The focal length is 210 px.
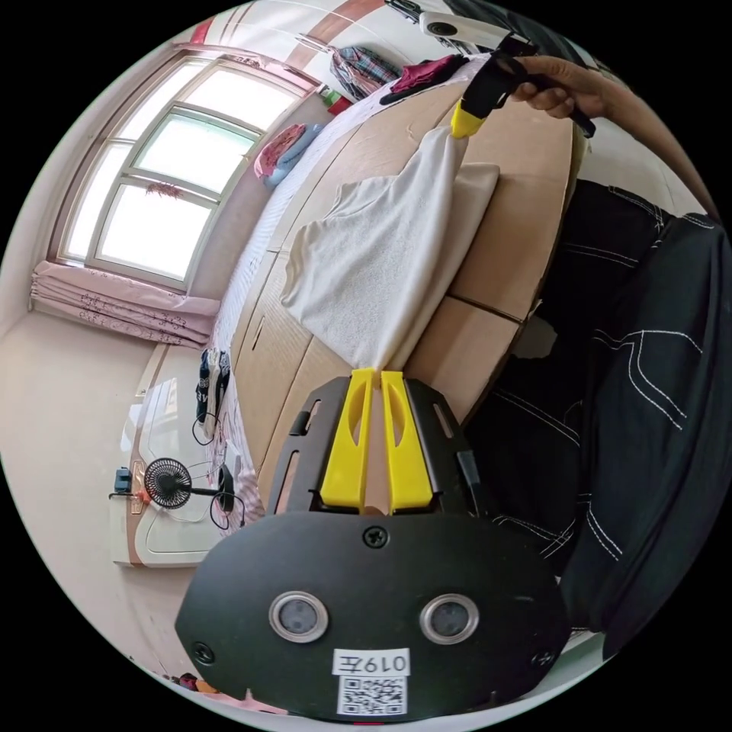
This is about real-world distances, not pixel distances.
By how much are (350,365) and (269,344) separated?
402 millimetres

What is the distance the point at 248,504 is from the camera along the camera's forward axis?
636 millimetres

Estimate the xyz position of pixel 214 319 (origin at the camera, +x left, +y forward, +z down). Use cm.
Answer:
(200.5, 233.0, -67.3)

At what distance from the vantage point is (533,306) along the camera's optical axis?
6.50 inches

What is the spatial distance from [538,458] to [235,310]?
183.7 centimetres

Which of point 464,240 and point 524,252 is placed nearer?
point 524,252

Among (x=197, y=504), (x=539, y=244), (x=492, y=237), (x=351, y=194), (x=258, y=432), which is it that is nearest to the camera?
(x=539, y=244)

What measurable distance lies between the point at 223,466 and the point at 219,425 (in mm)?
378

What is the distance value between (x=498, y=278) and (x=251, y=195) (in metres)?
3.21

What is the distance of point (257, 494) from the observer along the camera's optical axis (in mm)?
615

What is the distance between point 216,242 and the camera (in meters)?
2.04

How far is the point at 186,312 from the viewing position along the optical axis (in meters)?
2.02

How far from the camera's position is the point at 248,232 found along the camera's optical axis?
2178 mm

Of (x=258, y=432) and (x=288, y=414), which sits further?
(x=258, y=432)

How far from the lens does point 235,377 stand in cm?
91.2

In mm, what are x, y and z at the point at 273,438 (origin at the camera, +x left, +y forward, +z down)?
(234, 483, 163)

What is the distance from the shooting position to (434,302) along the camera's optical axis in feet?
0.76

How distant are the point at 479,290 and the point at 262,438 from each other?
0.60 meters

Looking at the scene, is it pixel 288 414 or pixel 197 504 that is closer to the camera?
pixel 288 414

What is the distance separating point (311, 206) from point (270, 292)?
36.7 centimetres

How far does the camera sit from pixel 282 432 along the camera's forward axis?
0.45 meters

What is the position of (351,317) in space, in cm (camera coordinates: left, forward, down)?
(2.6, 31.8, -8.2)

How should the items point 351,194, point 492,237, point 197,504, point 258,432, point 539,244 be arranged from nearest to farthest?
point 539,244, point 492,237, point 351,194, point 258,432, point 197,504
